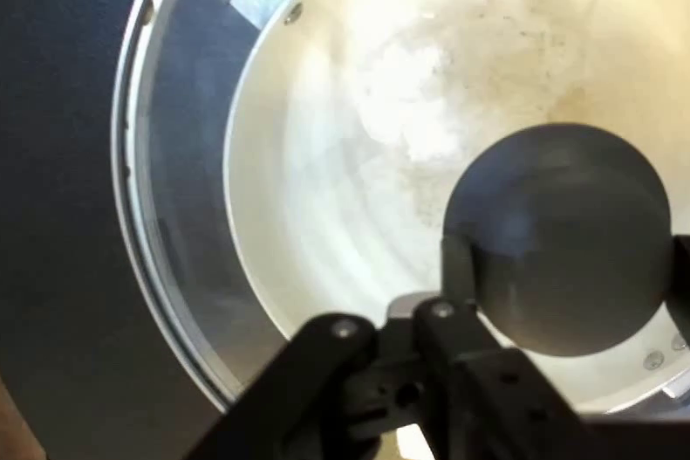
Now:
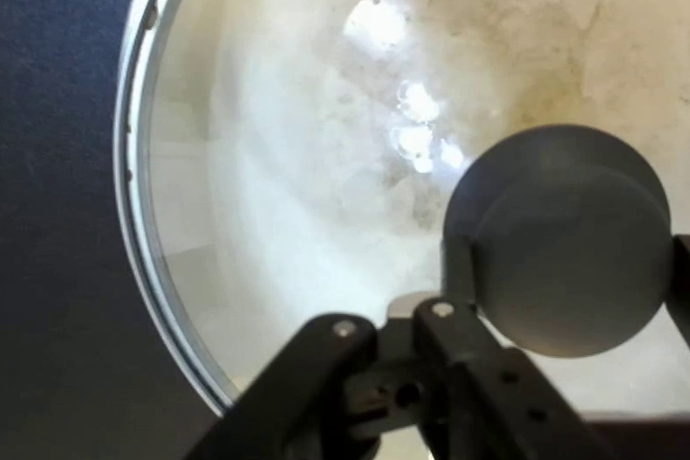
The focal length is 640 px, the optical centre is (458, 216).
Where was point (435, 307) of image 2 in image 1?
on the gripper
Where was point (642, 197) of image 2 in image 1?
moved
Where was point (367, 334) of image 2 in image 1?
on the gripper
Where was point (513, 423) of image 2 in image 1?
on the gripper
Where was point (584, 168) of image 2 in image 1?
moved
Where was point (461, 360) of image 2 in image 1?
on the gripper
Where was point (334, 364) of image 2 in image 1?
on the gripper
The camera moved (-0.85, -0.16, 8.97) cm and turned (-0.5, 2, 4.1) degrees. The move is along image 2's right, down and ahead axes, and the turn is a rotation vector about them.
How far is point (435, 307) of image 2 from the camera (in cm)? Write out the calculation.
In image 1: it moves with the camera, so can't triangulate
Depth: about 12.5 cm
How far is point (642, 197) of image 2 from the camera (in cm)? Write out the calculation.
In image 1: it moved, so can't triangulate
Depth: about 15.5 cm
